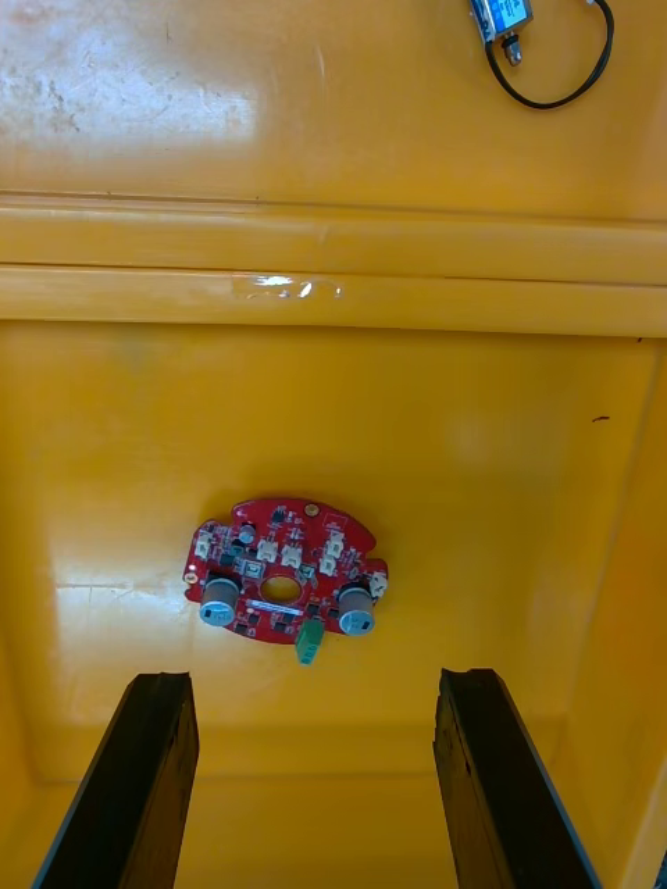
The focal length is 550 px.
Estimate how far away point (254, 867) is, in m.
0.282
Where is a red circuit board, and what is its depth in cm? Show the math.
Location: (323, 550)
Endpoints: (191, 547), (381, 594)
Size in pixels = √((381 - 191)² + (594 - 547)²) = 196 px
True size ≈ 8.9 cm
Distance from the camera = focal length × true size / size in pixels = 550 × 8.9 / 196 = 25.0 cm
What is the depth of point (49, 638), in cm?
27.2
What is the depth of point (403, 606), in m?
0.276
